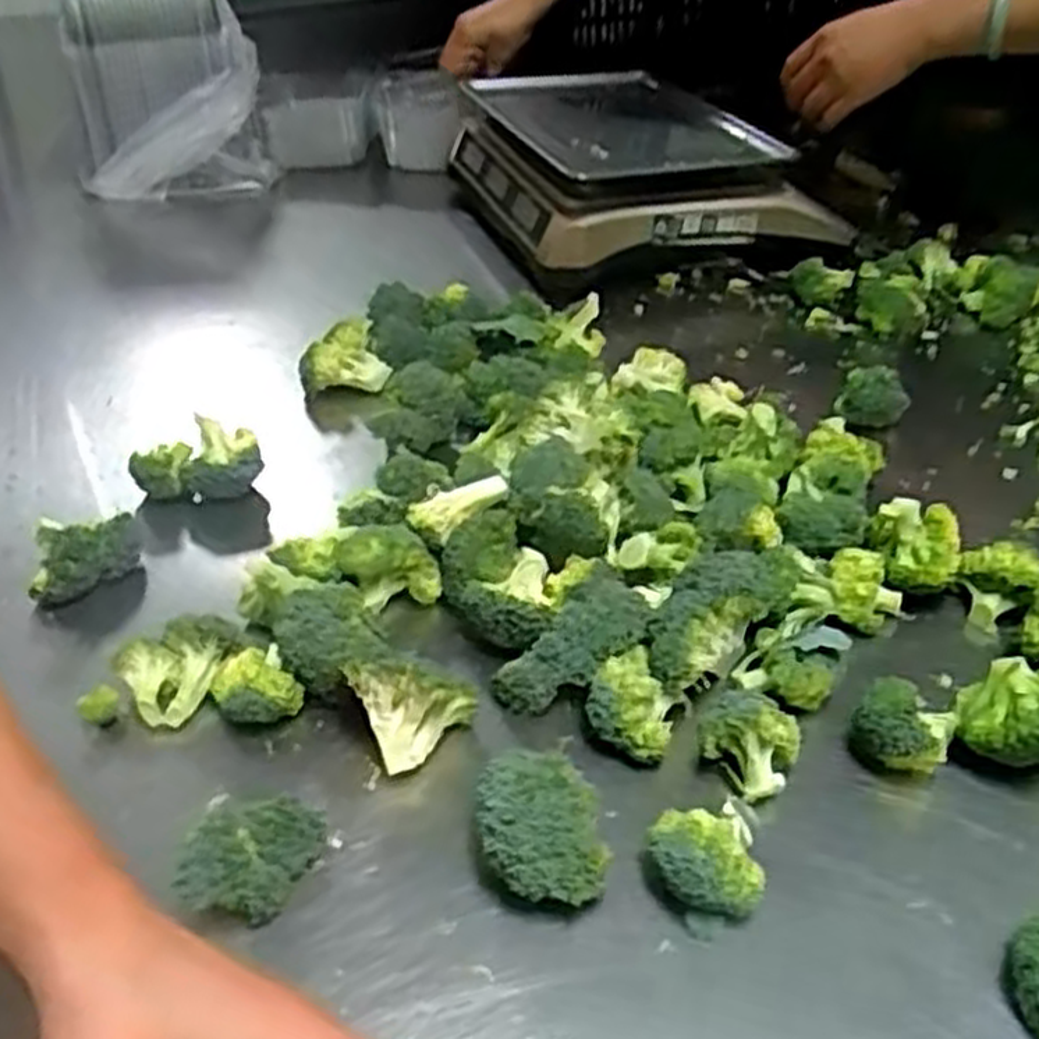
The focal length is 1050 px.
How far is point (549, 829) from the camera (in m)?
0.45
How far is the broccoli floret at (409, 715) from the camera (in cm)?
51.8
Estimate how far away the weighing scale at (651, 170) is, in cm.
110.1
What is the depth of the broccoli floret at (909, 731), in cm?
53.8
